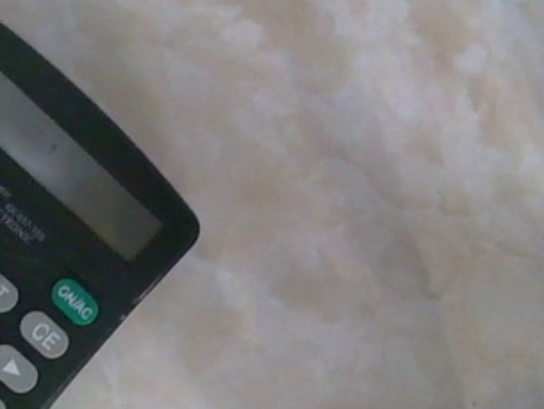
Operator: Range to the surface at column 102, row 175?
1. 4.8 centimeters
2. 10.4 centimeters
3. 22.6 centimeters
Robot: 3
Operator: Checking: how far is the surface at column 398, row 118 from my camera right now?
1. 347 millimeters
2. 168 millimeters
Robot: 1
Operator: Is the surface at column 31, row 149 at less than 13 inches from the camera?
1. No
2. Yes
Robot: 2
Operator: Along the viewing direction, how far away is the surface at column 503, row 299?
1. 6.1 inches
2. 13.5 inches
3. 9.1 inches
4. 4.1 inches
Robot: 2
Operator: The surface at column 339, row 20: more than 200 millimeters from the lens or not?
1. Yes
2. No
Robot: 1
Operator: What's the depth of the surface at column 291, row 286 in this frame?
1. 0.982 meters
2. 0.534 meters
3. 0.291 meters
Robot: 3
